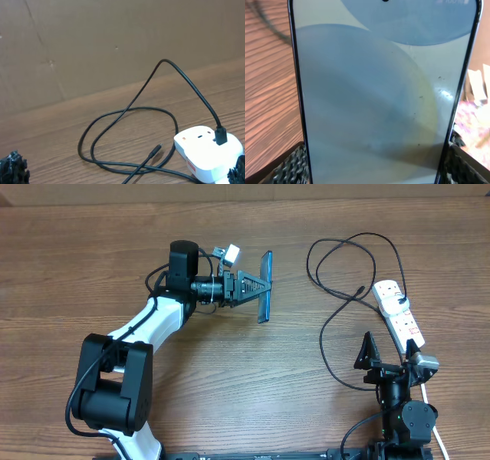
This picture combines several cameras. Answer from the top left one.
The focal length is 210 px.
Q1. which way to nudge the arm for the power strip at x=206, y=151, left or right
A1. Right.

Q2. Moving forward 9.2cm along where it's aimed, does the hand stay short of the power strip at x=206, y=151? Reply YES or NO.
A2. YES.

